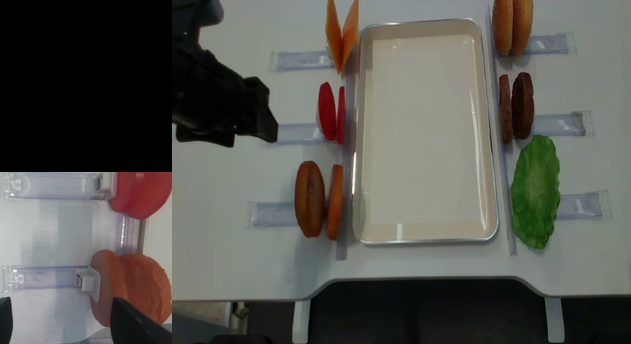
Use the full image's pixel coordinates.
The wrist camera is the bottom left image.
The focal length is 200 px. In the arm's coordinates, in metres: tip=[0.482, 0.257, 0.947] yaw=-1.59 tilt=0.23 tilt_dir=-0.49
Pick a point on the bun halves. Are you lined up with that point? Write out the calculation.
Bun halves: at (132, 288)
Spot straight below the gripper: (47, 259)
Error right in the image ≈ 0.103 m
Error up in the image ≈ -0.030 m
Image right, in the arm's axes = (cos(yaw), sin(yaw)) = (cos(-1.59), sin(-1.59)) = (-0.019, -1.000)
Image up, in the arm's axes = (-sin(yaw), cos(yaw)) = (1.000, -0.019)
Move = error right * image right + error up * image up = 0.103 * (-0.019, -1.000) + (-0.030) * (1.000, -0.019) = (-0.032, -0.102) m
Goal = tip + move = (0.482, 0.257) + (-0.032, -0.102) = (0.450, 0.155) m
Length of the move = sqrt((-0.032)^2 + (-0.102)^2) = 0.107 m
Lined up (within 0.02 m)? 0.107 >= 0.02, so no
